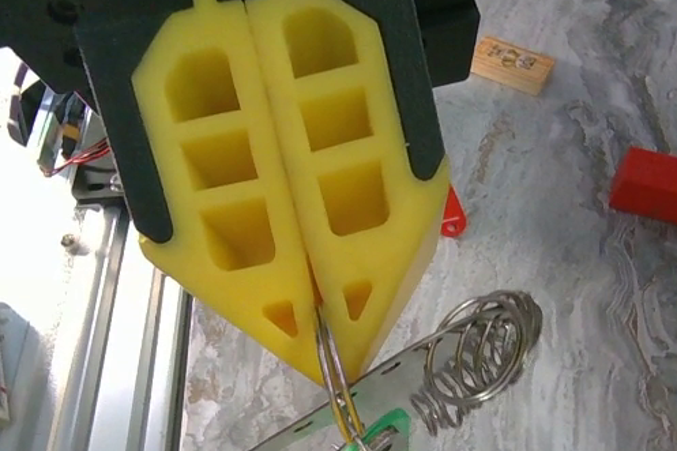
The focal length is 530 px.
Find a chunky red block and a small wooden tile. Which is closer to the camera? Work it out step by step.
Chunky red block: pixel (658, 185), depth ≈ 32.3 cm
Small wooden tile: pixel (501, 60), depth ≈ 40.4 cm
Depths: 32.3 < 40.4
Answer: chunky red block
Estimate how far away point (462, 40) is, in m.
0.129
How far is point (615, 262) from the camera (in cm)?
33.1
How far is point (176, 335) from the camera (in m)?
0.311
